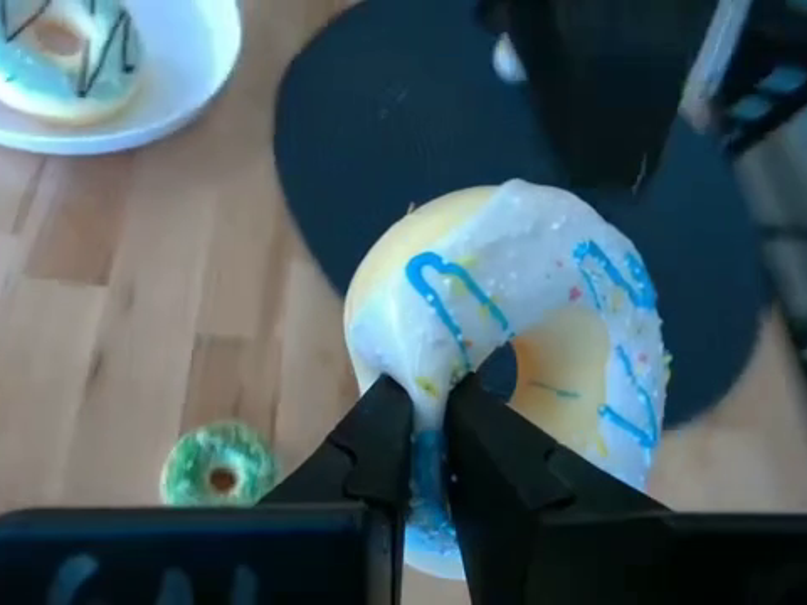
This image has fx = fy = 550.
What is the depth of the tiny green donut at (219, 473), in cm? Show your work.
True size ~ 4.6 cm
Edge pixels: (165, 463), (276, 463)
Apparent size = 276 - 165 = 111 px
Distance from the camera = focal length * true size / apparent size = 550 * 4.6 / 111 = 22.8 cm
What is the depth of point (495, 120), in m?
0.404
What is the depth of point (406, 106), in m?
0.382
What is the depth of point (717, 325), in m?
0.373
